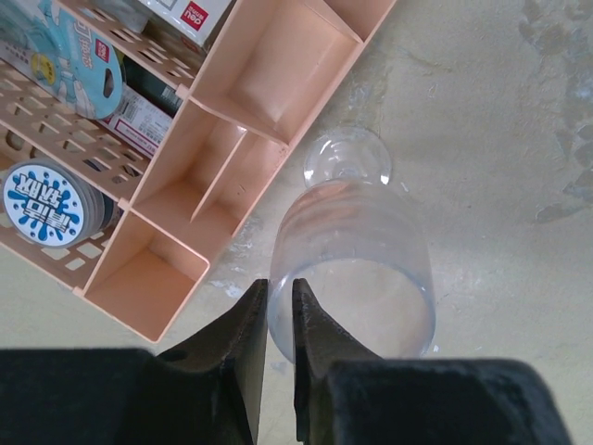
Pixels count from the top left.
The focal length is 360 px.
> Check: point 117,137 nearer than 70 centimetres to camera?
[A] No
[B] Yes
B
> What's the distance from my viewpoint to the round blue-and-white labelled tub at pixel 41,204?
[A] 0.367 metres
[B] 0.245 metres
B
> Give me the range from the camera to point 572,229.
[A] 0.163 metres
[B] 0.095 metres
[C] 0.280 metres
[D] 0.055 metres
C
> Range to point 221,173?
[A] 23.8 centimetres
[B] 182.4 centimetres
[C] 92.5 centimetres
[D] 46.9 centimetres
A
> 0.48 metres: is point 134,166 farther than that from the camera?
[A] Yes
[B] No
B
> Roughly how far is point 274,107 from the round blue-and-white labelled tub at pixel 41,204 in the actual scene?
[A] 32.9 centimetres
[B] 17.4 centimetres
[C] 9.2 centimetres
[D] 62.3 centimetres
B
